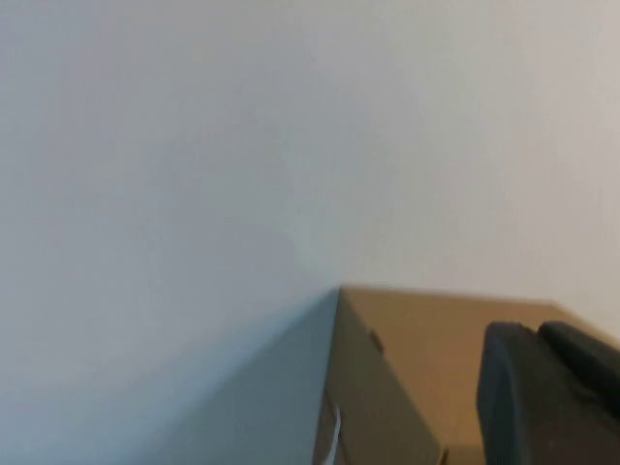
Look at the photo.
Tell me how far into the scene pixel 104,429 sits, measured from the camera.
=> 59 cm
ok so pixel 90,169 and pixel 542,371, which one is further away from the camera in this shot
=> Pixel 90,169
what is distance of pixel 305,278 to the camera
=> 57 cm
distance camera pixel 92,38
=> 47 cm
Pixel 104,429 to pixel 92,38, how far?
=> 37 cm
